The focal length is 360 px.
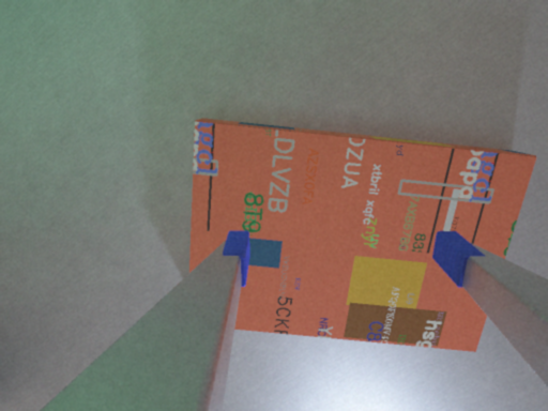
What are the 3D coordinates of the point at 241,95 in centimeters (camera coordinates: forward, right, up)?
(26.5, -2.4, 8.2)

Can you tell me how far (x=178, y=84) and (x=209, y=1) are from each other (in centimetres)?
6.0

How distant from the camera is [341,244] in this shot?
10.55 inches

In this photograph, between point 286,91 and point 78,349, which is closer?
point 286,91

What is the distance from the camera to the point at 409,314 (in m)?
0.284

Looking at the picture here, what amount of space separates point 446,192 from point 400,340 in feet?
0.419

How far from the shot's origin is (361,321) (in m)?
0.287

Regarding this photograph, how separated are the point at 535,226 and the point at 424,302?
0.113m

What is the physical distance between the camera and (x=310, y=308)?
0.284 meters

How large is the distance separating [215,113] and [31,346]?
0.910 feet

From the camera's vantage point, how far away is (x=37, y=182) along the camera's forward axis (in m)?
0.286

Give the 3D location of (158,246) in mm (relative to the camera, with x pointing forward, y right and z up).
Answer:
(301, -97, -35)

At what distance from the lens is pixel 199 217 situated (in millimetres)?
263

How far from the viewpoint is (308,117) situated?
0.883 ft

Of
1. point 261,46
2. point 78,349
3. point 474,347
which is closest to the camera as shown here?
point 261,46

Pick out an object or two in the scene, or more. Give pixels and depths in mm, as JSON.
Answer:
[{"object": "book", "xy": [352, 228], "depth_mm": 264}]

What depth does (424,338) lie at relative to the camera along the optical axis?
0.291 meters

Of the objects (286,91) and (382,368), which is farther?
(382,368)
